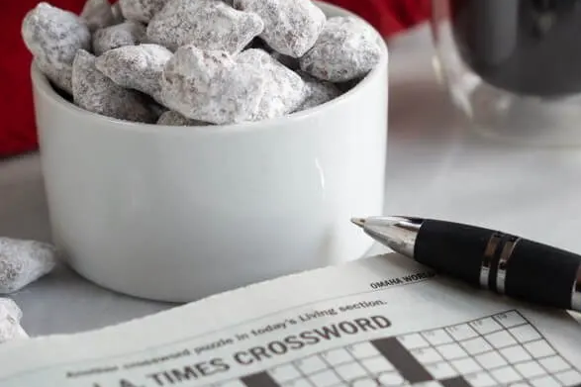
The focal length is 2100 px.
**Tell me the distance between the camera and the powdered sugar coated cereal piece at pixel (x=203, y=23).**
51.8 centimeters

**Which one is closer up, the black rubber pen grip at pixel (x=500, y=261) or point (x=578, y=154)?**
The black rubber pen grip at pixel (x=500, y=261)

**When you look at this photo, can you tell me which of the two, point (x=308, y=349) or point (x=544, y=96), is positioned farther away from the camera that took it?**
Point (x=544, y=96)

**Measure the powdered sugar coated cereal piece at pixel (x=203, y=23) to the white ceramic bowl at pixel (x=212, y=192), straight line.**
4.2 centimeters

